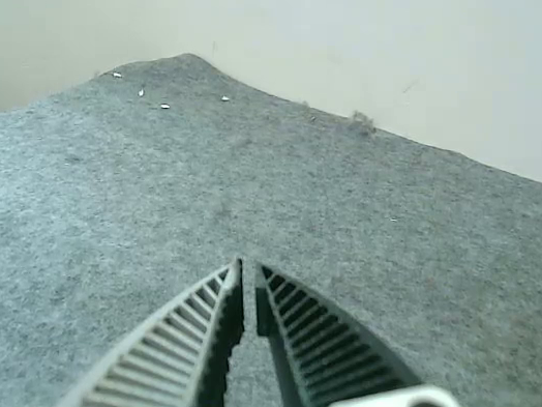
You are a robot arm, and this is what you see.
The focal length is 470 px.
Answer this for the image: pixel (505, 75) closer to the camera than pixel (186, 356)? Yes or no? no
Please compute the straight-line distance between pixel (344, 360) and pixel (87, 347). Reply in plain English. Approximately 24.7 centimetres.
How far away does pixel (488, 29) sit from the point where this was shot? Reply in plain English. Maybe 45.2 centimetres.
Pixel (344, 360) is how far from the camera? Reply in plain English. Around 8.9 centimetres.
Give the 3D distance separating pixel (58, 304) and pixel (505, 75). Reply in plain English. Roughly 45.4 centimetres.
